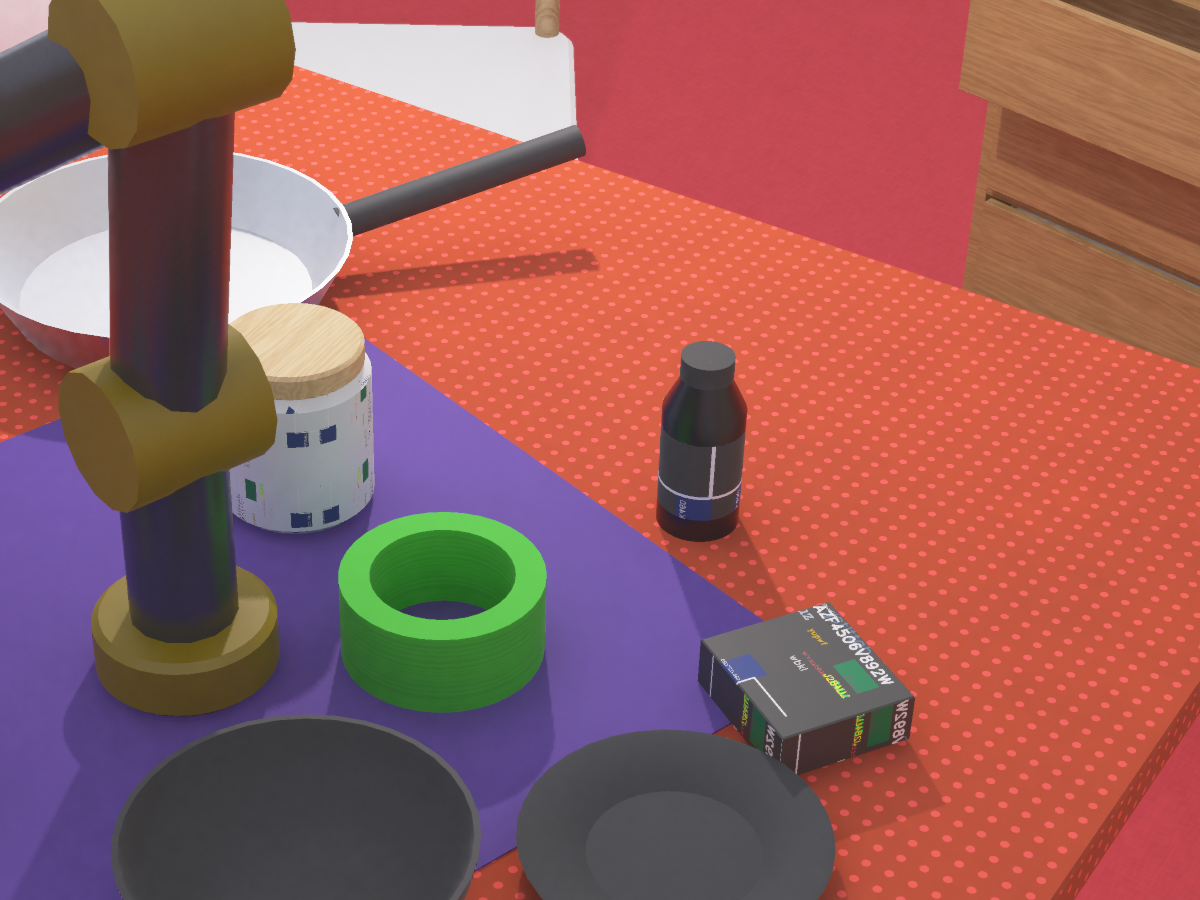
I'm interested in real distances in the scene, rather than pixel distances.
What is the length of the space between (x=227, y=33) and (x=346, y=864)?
0.392 metres

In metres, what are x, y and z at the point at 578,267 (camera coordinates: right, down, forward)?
(-0.014, -0.121, 1.608)

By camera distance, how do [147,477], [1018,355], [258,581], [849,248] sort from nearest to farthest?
[147,477] → [258,581] → [1018,355] → [849,248]

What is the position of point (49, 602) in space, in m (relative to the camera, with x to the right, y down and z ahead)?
(-0.296, 0.082, 1.299)

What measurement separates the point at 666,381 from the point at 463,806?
0.453m

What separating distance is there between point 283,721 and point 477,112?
5.076 ft

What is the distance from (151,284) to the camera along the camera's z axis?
1.088 metres

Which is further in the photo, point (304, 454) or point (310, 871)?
point (304, 454)

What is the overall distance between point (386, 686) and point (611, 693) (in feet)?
0.383

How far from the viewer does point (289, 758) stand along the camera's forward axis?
3.780ft

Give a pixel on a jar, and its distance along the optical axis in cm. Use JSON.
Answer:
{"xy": [311, 423], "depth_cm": 130.9}

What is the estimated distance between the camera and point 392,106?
1790mm

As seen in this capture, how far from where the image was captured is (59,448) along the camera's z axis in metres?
1.416

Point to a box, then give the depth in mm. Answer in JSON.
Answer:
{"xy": [805, 689], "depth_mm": 1216}

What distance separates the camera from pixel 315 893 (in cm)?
112.4

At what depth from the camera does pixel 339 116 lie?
69.86 inches

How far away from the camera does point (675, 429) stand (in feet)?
4.358

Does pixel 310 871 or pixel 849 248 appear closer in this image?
pixel 310 871

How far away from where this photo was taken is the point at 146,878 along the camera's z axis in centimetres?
109.5
